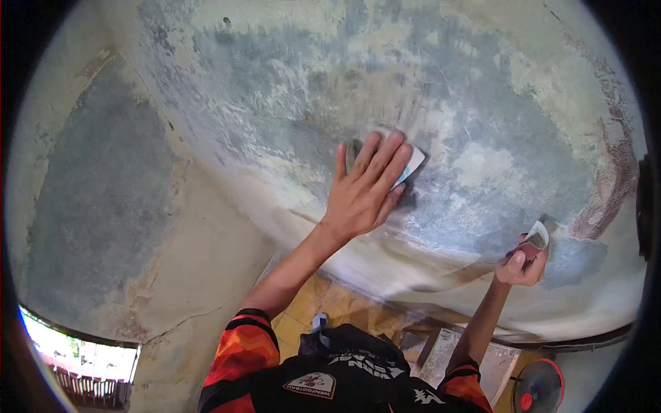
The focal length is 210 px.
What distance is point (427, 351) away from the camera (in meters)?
0.661

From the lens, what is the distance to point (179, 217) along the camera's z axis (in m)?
0.753

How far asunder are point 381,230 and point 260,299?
0.298 m

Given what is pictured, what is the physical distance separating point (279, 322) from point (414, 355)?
96.7 cm

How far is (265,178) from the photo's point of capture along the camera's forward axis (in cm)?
56.0

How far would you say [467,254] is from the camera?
1.153ft

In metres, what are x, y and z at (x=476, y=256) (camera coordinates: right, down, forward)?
(0.289, 0.096, 0.341)

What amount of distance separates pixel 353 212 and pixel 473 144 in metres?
0.177

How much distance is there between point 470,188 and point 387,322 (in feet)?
4.764

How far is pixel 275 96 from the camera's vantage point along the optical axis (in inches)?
10.29

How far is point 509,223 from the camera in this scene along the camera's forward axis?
22.4 cm

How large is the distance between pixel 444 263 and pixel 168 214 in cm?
96.9

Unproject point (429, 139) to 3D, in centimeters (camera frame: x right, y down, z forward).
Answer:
(10.7, -7.4, 20.4)

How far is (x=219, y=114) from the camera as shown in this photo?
1.226ft

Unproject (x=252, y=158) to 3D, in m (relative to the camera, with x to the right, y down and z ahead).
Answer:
(-0.192, -0.122, 0.487)

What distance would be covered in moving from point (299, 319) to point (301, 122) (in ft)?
4.922

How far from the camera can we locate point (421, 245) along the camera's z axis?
1.398 feet

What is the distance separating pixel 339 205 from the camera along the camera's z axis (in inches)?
12.06
